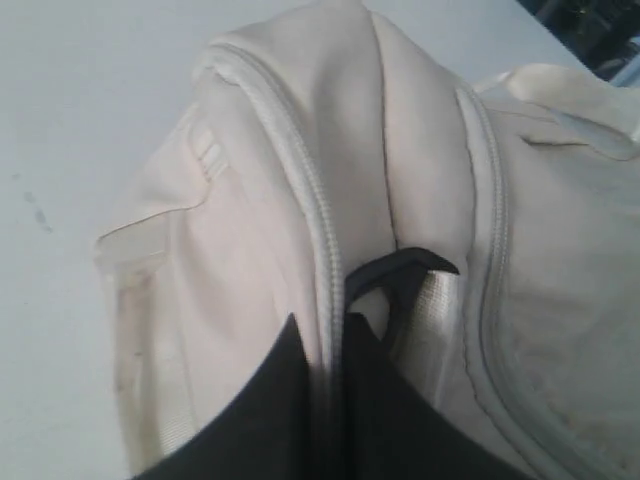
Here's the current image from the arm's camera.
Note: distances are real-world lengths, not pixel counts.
Straight-line distance, pixel (283, 397) to pixel (29, 331)? Round it.
I get 20cm.

Need depth of pixel (93, 399) from the camera. Round it.
About 22cm from the camera.

Does pixel (142, 270) appear deeper in the image than pixel (118, 116)? True or false?
False.

